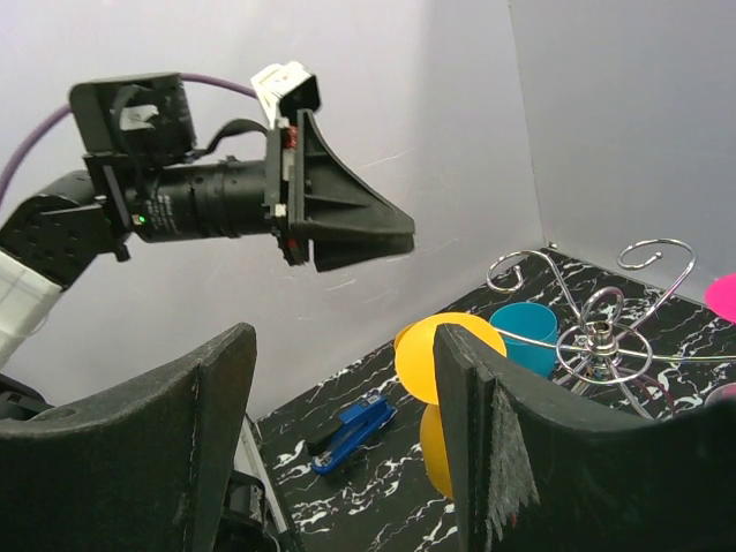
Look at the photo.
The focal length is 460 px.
Please compute the straight-line distance between pixel (112, 89) and pixel (280, 305). Measure in mm. No need to be exact. Don't use digits.
=> five hundred forty-seven millimetres
Need depth of pixel (338, 523) from the camera. Measure in mm. No need to be exact. Don't use digits.
=> five hundred ninety-seven millimetres
How far off is pixel (260, 415) from whoever took this picture? Measure in mm. No need to be exact. Don't use digits.
=> eight hundred forty-four millimetres
what is distance of pixel (632, 297) to the camera
Measure in mm. No need to be exact. Don't use digits.
=> seven hundred eighty-one millimetres
Not the pixel distance, the real one: how far is pixel (639, 203) from pixel (713, 333)? Measure in mm. No need to be exact. Don't use digits.
=> two hundred thirty-nine millimetres
What's the straight distance from pixel (338, 523) over to pixel (632, 297)? Measure in mm. No need to be exact. Don't use digits.
=> six hundred seven millimetres
